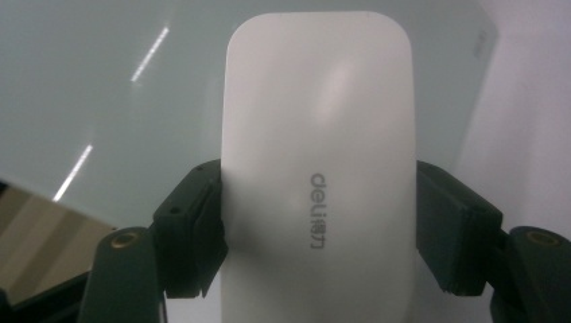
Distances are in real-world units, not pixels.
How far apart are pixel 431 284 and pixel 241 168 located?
128 mm

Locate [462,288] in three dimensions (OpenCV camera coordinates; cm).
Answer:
(4.2, 3.0, 6.9)

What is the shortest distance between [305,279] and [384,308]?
0.92 inches

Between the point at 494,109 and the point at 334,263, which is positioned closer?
the point at 334,263

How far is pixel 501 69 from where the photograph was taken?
0.194 metres

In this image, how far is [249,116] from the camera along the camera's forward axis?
8.8cm

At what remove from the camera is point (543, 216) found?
14.3 centimetres

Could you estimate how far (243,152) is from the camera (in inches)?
3.46

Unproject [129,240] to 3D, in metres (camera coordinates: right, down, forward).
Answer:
(-0.036, 0.018, 0.067)

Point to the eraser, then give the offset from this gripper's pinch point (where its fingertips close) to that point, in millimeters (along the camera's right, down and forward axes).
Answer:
[317, 135], offset (0, -15, -28)

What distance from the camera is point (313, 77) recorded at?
0.288ft

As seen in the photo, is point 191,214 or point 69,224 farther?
point 69,224

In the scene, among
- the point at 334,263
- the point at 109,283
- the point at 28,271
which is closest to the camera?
the point at 109,283

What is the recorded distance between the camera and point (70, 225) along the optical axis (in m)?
1.189

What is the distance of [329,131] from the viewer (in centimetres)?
8.5

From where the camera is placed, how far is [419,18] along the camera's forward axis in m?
0.170

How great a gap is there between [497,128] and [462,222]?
0.146 meters

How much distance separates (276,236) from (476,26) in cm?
20.5
